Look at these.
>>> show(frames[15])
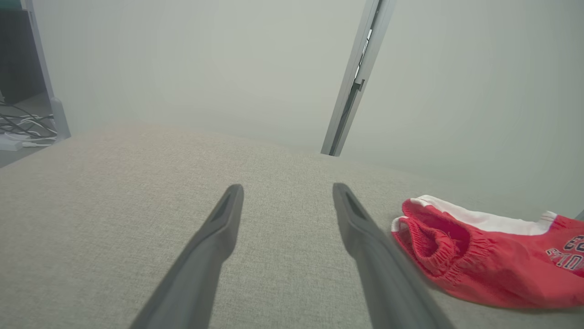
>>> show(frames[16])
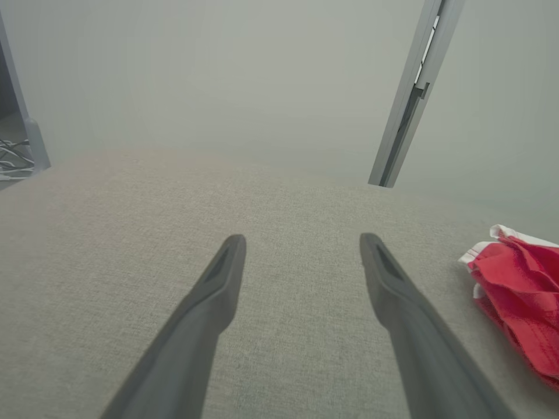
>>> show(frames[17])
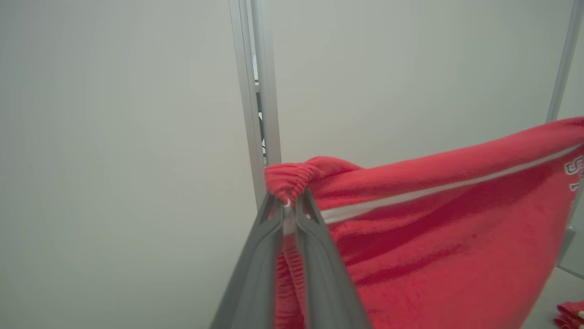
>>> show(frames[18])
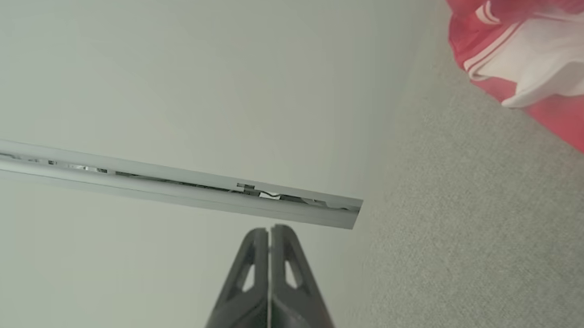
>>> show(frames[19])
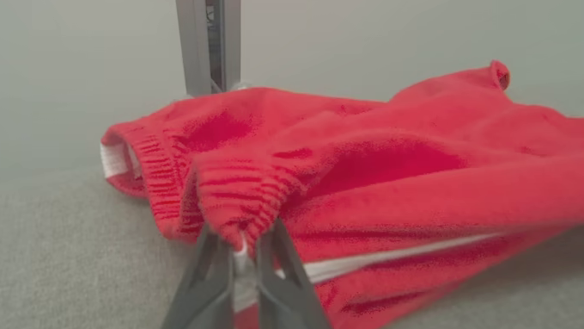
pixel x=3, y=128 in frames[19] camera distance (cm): 43.2
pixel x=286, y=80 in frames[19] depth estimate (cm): 54.4
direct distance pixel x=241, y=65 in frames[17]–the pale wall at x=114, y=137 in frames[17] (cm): 28.6
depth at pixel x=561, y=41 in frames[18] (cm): 19.4
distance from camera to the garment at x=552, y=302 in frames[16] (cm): 16.7
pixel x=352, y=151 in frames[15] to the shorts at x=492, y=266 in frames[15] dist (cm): 59.5
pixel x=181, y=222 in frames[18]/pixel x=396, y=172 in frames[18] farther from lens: pixel x=181, y=222 in frames[18]
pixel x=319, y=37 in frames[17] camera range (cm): 50.3
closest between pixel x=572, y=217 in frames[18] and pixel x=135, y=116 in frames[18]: pixel x=572, y=217 in frames[18]
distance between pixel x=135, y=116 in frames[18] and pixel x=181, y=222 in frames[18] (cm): 22.5
